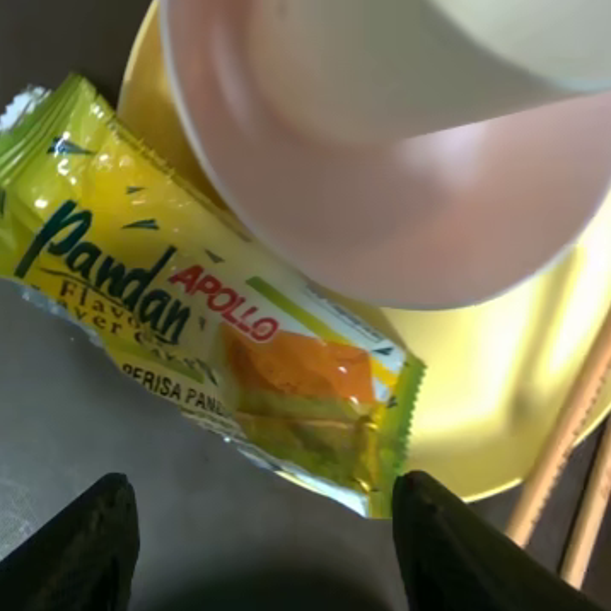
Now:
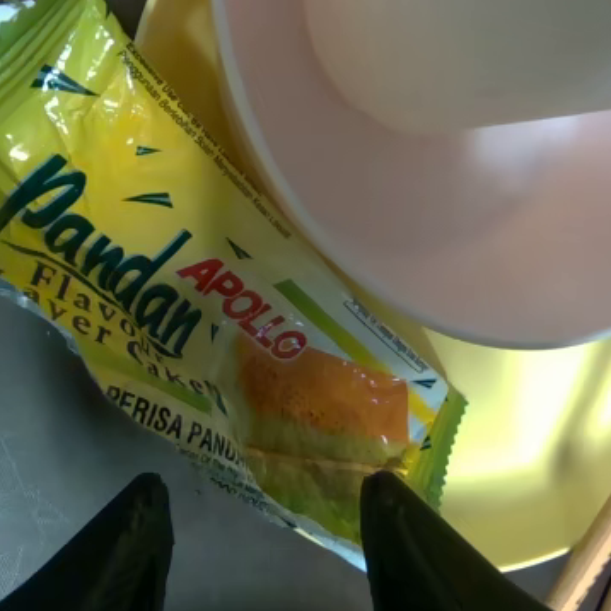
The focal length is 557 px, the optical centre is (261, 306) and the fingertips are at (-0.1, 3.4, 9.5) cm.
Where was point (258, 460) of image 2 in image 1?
[247, 422]
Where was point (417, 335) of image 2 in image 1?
[372, 312]
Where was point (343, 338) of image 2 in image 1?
[309, 320]
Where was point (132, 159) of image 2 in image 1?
[124, 197]
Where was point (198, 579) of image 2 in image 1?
[212, 534]
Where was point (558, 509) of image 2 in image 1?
[514, 450]
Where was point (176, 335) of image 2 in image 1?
[172, 327]
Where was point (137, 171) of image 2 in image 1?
[129, 205]
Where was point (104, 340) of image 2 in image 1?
[117, 332]
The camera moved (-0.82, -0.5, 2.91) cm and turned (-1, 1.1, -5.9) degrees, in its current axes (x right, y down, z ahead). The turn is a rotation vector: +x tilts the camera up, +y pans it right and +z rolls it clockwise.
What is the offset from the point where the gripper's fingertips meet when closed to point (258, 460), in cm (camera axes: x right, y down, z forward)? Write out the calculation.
In image 1: (247, 422)
Lens distortion: small
Corrected for the turn = (247, 422) rotated by (1, -1.1, 5.9) degrees = (225, 409)
Parallax in y = 409 - 460 = -51 px
Pixels from centre = 409 - 306 = 103 px
Depth = (focal length * move down - pixels from centre * move ahead) / parallax = (557 * (-0.5) - 103 * 2.91) / (-51) = (-278.5 - 299.73) / (-51) = -578.23 / (-51) = 11.3 cm
Right of the camera = (x - centre x) * depth / focal length = (258 - 261) * 11.3 / 557 = -0.1 cm
Down from the camera = (y - centre y) * depth / focal length = (460 - 306) * 11.3 / 557 = 3.1 cm
From the fingertips = (right, down, depth) - fingertips = (-0.1, 3.1, 11.3) - (-0.1, 3.4, 9.5) = (0.0, -0.3, 1.8) cm
Between the fingers? no
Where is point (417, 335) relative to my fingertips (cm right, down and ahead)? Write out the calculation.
In image 1: (372, 312)
Lens distortion: small
Corrected for the turn = (372, 312) rotated by (1, -1.1, 5.9) degrees = (360, 313)
Parallax in x = 360 - 417 = -57 px
Pixels from centre = 360 - 261 = 99 px
Depth = (focal length * move right - pixels from centre * move ahead) / parallax = (557 * (-0.82) - 99 * 2.91) / (-57) = (-456.74 - 288.09) / (-57) = -744.83 / (-57) = 13.1 cm
Right of the camera = (x - centre x) * depth / focal length = (417 - 261) * 13.1 / 557 = 3.7 cm
Down from the camera = (y - centre y) * depth / focal length = (335 - 306) * 13.1 / 557 = 0.7 cm
From the fingertips = (right, down, depth) - fingertips = (3.7, 0.7, 13.1) - (-0.1, 3.4, 9.5) = (3.8, -2.7, 3.6) cm
Between the fingers? no
